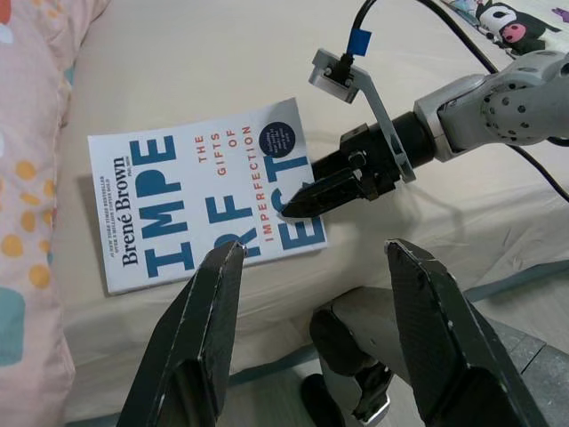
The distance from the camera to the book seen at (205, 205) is 31.5 cm.
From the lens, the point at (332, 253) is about 32.4 cm away.
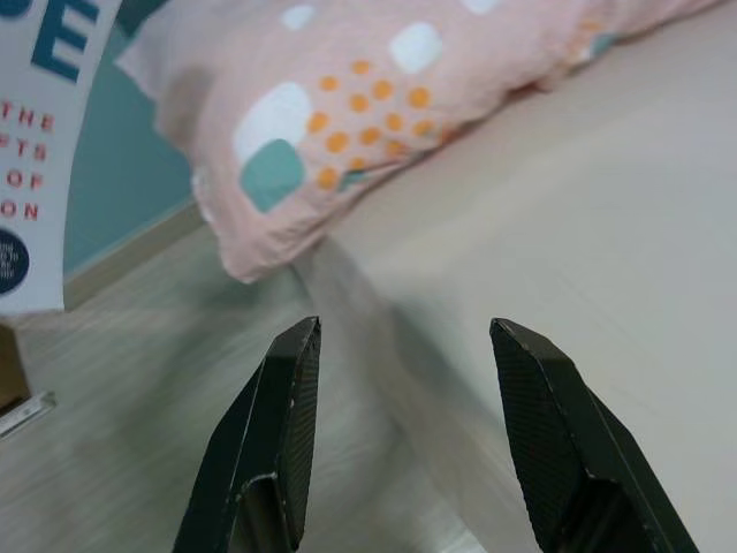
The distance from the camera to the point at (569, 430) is 7.3 cm.
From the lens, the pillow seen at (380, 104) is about 34.2 cm away.
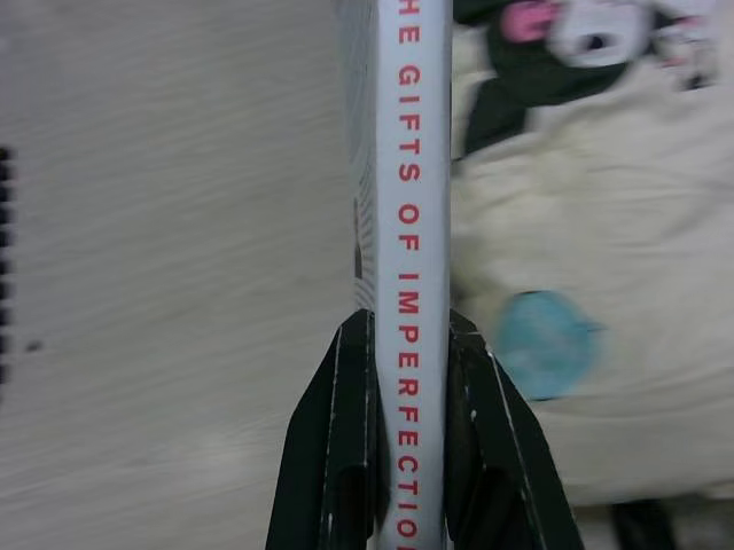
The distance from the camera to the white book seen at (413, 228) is 7.5 cm.
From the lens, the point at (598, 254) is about 31.6 cm away.
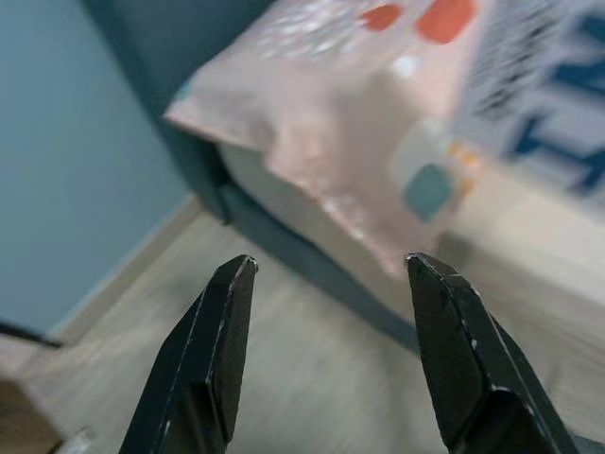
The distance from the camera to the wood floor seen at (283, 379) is 77.9 cm.
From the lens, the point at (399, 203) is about 36.1 cm away.
